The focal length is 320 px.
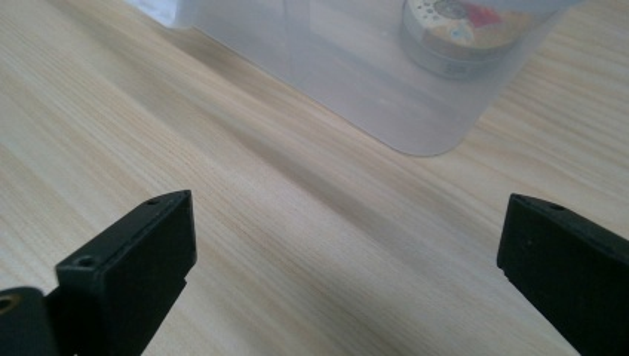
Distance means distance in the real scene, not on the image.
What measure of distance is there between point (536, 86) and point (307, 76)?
5.27 inches

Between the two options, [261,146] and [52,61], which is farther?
[52,61]

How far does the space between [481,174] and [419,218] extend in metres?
0.042

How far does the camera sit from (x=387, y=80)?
18.8 cm

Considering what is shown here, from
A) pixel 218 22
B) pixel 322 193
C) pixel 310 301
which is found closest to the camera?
pixel 310 301

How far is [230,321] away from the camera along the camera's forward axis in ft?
0.439

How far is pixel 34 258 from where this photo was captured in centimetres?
14.5

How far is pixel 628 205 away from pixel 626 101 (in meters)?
0.067

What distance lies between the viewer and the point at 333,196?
15.8 cm

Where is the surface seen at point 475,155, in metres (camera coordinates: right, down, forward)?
(0.084, -0.012, 0.168)

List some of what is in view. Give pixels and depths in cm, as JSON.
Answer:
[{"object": "disc", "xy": [459, 28], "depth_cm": 19.2}]

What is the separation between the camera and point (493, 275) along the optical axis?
0.465 ft

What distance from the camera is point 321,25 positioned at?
208mm

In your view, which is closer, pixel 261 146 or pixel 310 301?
pixel 310 301

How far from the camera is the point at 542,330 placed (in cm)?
13.2

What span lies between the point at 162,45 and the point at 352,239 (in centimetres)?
16.7

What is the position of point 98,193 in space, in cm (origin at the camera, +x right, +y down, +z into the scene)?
(-10.6, 0.8, 15.8)

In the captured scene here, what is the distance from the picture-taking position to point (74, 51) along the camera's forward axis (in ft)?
0.652
